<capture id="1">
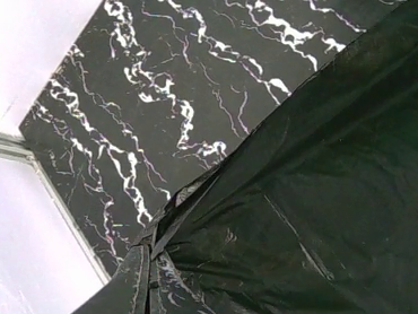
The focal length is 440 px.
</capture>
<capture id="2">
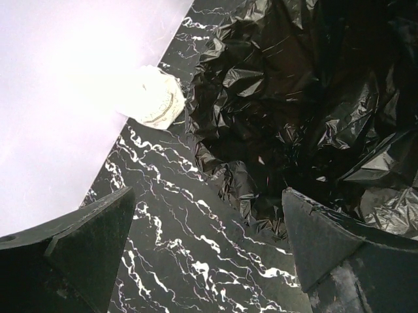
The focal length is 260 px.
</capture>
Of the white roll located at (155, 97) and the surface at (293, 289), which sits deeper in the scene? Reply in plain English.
The white roll located at (155, 97) is farther.

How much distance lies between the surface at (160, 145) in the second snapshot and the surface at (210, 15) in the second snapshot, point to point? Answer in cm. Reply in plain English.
Just about 36.2 centimeters.

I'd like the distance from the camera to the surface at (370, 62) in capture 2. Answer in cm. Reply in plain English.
Its depth is about 31.7 centimeters.

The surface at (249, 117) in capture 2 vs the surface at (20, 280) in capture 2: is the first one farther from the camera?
yes

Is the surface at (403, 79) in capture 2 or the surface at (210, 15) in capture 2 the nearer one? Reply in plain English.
Closer: the surface at (403, 79) in capture 2

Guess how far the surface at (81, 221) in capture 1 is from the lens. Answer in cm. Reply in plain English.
Close to 65.3 centimeters.

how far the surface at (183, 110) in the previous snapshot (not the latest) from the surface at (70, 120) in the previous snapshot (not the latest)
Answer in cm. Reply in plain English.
Roughly 21.7 centimeters.

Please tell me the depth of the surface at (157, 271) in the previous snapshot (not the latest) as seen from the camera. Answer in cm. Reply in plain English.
It's 11.4 centimeters away.

